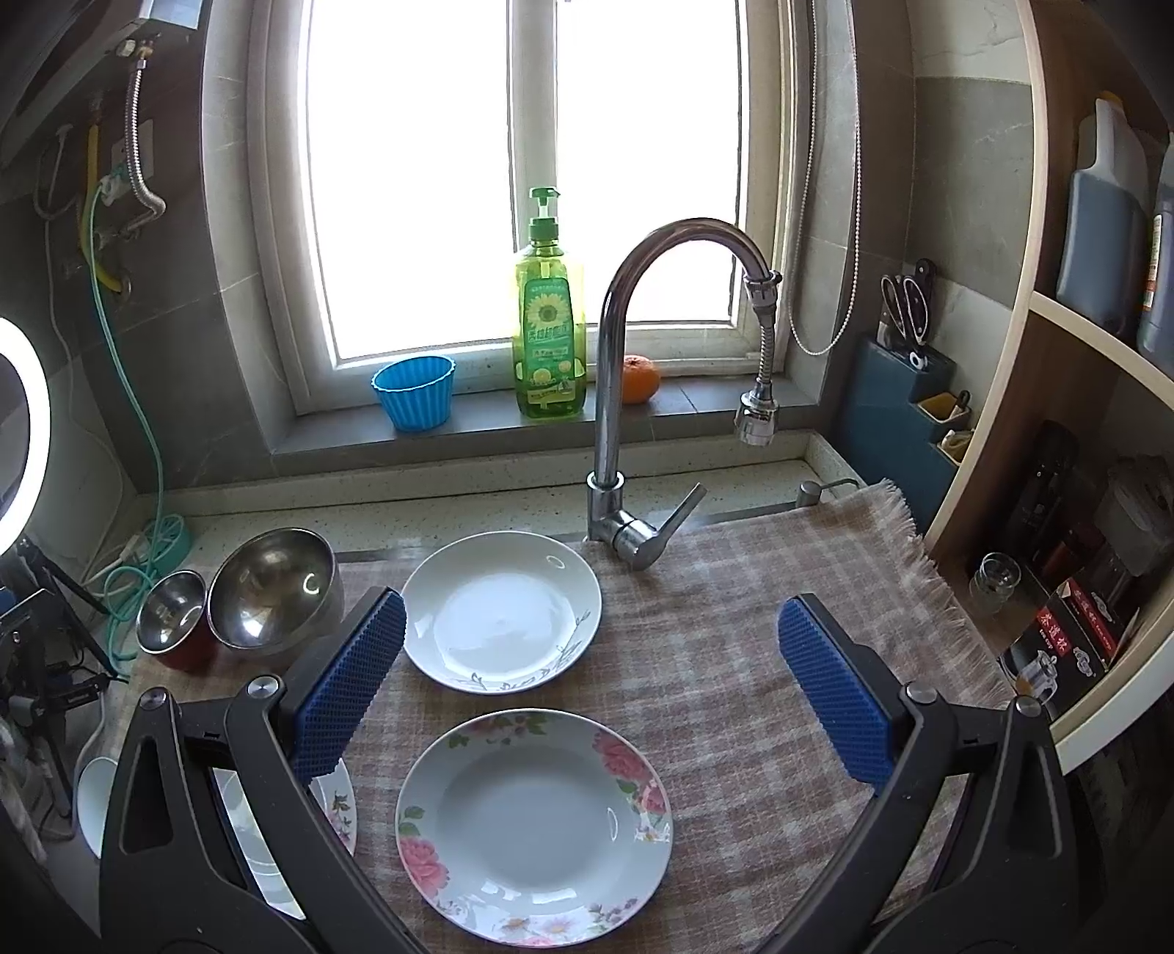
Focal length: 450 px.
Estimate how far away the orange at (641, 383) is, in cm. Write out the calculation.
Actual size ≈ 6.2 cm
Edge pixels: (641, 356), (641, 403)
Apparent size = 403 - 356 = 47 px
Depth = focal length * actual size / apparent size = 450 * 6.2 / 47 = 59.4 cm
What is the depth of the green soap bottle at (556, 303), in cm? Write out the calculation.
Actual size ≈ 7.4 cm
Edge pixels: (516, 303), (581, 303)
Apparent size = 581 - 516 = 65 px
Depth = focal length * actual size / apparent size = 450 * 7.4 / 65 = 51.2 cm
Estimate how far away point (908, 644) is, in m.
0.338
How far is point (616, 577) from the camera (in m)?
0.431
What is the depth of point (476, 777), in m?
0.258
